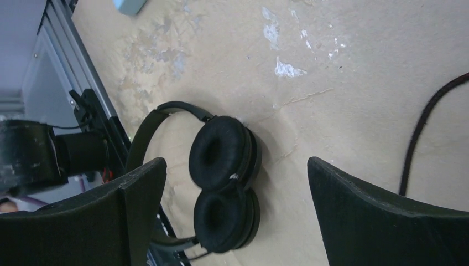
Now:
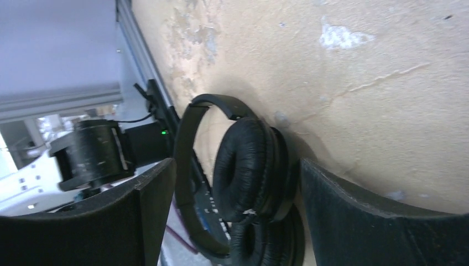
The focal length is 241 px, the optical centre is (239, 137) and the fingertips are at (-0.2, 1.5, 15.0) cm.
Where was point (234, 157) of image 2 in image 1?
[214, 145]
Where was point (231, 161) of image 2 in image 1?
[208, 149]
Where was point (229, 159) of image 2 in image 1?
[206, 147]
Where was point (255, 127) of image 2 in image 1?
[235, 121]
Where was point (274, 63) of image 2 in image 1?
[238, 82]
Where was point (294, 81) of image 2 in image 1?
[254, 95]
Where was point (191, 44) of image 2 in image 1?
[155, 61]
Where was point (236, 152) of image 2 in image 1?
[217, 141]
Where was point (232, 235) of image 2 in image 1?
[199, 214]
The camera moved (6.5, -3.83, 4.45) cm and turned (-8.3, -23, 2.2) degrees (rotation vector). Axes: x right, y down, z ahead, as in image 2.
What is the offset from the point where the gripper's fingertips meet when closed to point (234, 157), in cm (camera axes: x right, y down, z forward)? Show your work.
Same point in image 1: (214, 145)
Lens distortion: small
Without the rotation = (214, 145) rotated by (8.3, 23, -2.2) degrees = (313, 108)
Shift in x = 313 - 234 = 79 px
Pixels from centre = 313 - 239 = 74 px
Depth = (focal length * move right - pixels from centre * move ahead) / shift = (241 * 6.5 - 74 * 4.45) / 79 = (1566.5 - 329.3) / 79 = 1237.2 / 79 = 15.7 cm
Right of the camera = (x - centre x) * depth / focal length = (234 - 239) * 15.7 / 241 = -0.3 cm
Down from the camera = (y - centre y) * depth / focal length = (157 - 137) * 15.7 / 241 = 1.3 cm
Offset = (right, down, depth) - fingertips = (-0.3, 1.3, 15.7) - (-0.2, 1.5, 15.0) = (-0.1, -0.2, 0.7) cm
Between the fingers? maybe
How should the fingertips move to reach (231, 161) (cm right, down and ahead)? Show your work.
Same point in image 1: (208, 149)
Lens distortion: small
Without the rotation = (208, 149) rotated by (8.3, 23, -2.2) degrees = (307, 113)
Shift in x = 307 - 231 = 76 px
Pixels from centre = 307 - 239 = 68 px
Depth = (focal length * move right - pixels from centre * move ahead) / shift = (241 * 6.5 - 68 * 4.45) / 76 = (1566.5 - 302.6) / 76 = 1263.9 / 76 = 16.6 cm
Right of the camera = (x - centre x) * depth / focal length = (231 - 239) * 16.6 / 241 = -0.6 cm
Down from the camera = (y - centre y) * depth / focal length = (161 - 137) * 16.6 / 241 = 1.7 cm
Offset = (right, down, depth) - fingertips = (-0.6, 1.7, 16.6) - (-0.2, 1.5, 15.0) = (-0.4, 0.2, 1.6) cm
Between the fingers? maybe
